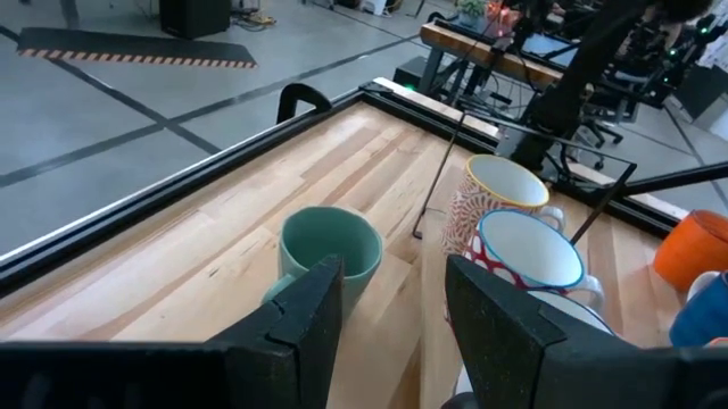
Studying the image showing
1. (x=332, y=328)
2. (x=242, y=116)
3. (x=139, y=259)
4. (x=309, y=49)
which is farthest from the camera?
(x=309, y=49)

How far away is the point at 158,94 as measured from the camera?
7.725 ft

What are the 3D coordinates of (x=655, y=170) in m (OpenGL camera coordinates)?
(2.416, 0.307, -3.043)

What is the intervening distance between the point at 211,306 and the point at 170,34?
3563 mm

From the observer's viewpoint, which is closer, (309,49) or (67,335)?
(67,335)

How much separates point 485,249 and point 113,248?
357mm

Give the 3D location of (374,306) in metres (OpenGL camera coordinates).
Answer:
(0.009, -0.106, -0.395)

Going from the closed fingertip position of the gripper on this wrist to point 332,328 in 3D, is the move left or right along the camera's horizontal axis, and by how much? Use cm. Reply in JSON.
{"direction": "left", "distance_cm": 1.8}

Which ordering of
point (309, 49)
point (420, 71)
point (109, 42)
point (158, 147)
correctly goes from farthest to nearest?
point (309, 49) → point (109, 42) → point (420, 71) → point (158, 147)

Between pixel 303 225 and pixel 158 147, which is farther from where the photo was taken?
pixel 158 147

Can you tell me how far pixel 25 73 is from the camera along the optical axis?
215.4cm

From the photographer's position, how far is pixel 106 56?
2560 mm

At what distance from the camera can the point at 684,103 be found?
4.155m

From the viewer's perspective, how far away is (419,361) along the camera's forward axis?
35.6 cm

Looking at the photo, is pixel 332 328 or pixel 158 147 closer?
pixel 332 328

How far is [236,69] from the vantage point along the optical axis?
9.625ft

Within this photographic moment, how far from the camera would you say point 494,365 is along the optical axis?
7.6 centimetres

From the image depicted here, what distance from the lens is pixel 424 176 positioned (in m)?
0.627

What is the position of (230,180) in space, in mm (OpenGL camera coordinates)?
(-182, 37, -494)

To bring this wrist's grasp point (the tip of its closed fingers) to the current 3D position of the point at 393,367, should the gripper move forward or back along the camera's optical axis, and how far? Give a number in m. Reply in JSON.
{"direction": "forward", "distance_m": 0.236}

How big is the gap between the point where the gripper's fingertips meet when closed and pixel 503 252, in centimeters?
19.0

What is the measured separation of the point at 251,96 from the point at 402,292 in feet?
8.445

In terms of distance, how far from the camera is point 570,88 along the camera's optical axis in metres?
0.591

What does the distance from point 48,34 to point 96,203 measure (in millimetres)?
1965

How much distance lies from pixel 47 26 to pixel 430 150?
3.375 metres

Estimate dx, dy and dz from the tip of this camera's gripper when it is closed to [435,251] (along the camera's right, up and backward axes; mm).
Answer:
(68, -31, -308)

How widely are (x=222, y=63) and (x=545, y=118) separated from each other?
2.937m
